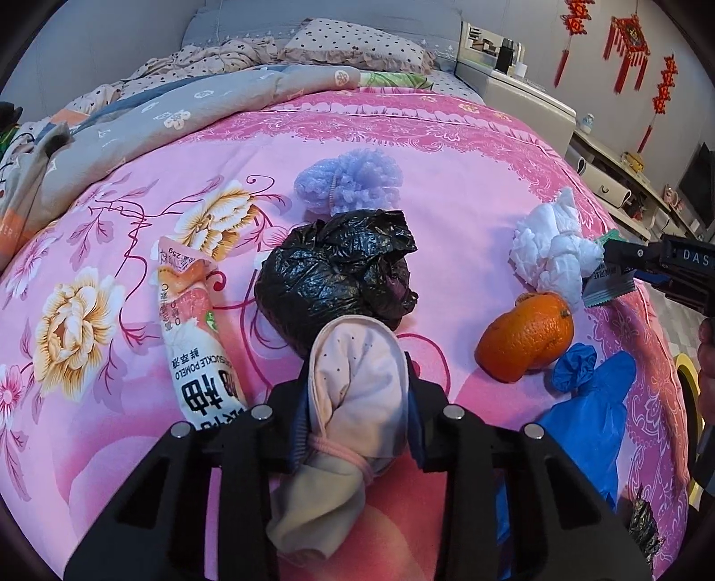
> Looking at this photo, what's the depth of the lilac fluffy ball located at <349, 183>?
About 16.3 cm.
> How much distance separates the camera from the pomelo snack wrapper located at <192, 331>?
About 10.0 cm.
> The lilac fluffy ball located at <349, 183> and the pomelo snack wrapper located at <192, 331>: distance?
About 12.3 cm.
> Of point <255, 201> and the black plastic bag located at <335, 277>, which one is farther from the camera?
Point <255, 201>.
> closer to camera: point <567, 127> or point <259, 95>?
Point <259, 95>.
